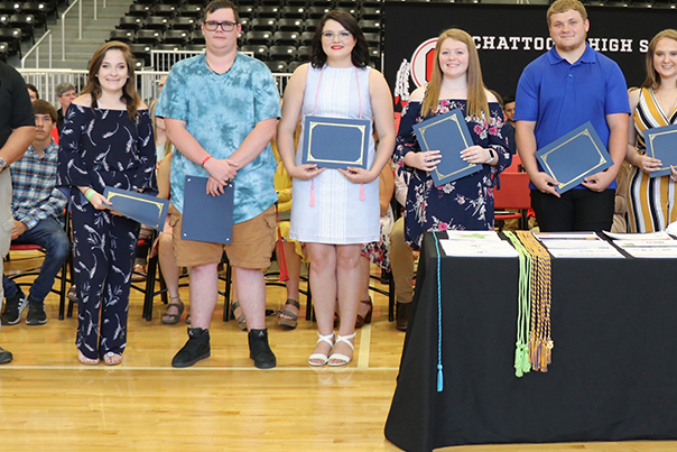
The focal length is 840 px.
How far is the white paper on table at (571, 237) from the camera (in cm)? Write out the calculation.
Endpoints: (535, 236), (598, 236)
Physical span: about 22.2 cm
Span in pixels = 598 - 535 = 63 px
Distance from the camera = focal length * physical span / span in pixels = 840 * 22.2 / 63 = 296.0 cm
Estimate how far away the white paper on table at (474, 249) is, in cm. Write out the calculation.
Endpoints: (442, 248), (514, 248)
Physical span: about 22.8 cm
Span in pixels = 514 - 442 = 72 px
Distance from the camera = focal length * physical span / span in pixels = 840 * 22.8 / 72 = 266.0 cm
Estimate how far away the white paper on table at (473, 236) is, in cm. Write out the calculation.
Endpoints: (447, 235), (499, 236)
Physical span: about 17.8 cm
Span in pixels = sqrt((499 - 447)^2 + (236 - 235)^2) = 52 px
Distance from the camera = focal length * physical span / span in pixels = 840 * 17.8 / 52 = 287.5 cm
